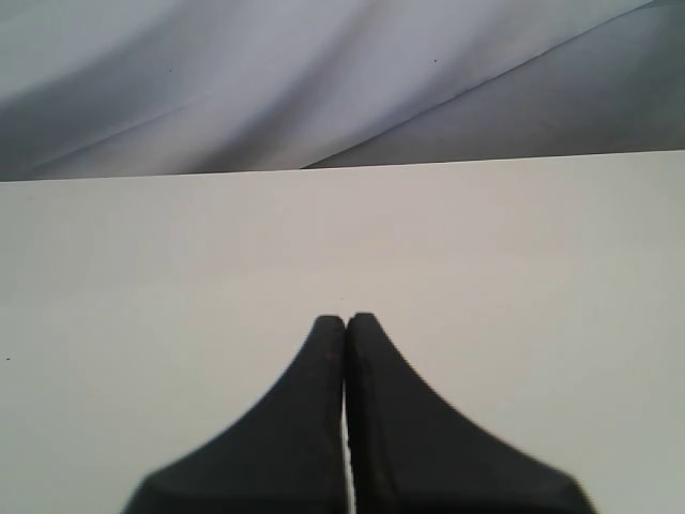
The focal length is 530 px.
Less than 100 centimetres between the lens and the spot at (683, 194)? yes
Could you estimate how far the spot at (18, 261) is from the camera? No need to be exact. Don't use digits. fifty-three centimetres
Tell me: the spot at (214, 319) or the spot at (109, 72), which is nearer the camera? the spot at (214, 319)
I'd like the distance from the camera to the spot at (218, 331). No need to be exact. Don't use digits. forty-three centimetres
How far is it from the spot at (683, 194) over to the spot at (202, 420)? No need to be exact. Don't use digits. fifty-four centimetres
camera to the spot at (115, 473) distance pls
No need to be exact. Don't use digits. thirty-two centimetres
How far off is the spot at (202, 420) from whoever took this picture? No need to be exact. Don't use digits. thirty-five centimetres
